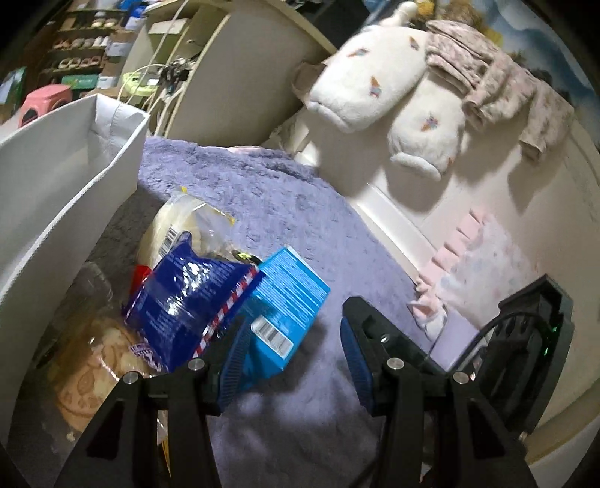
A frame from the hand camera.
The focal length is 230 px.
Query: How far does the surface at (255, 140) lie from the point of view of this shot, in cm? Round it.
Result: About 61 centimeters from the camera.
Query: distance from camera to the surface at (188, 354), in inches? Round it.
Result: It's 4 inches away.
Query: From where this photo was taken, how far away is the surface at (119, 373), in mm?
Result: 93 millimeters, roughly.
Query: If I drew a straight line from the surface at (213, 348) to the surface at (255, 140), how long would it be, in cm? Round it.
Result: Straight line: 66 centimeters.
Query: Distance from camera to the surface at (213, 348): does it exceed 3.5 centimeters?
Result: yes
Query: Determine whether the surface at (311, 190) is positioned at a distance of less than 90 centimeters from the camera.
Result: yes
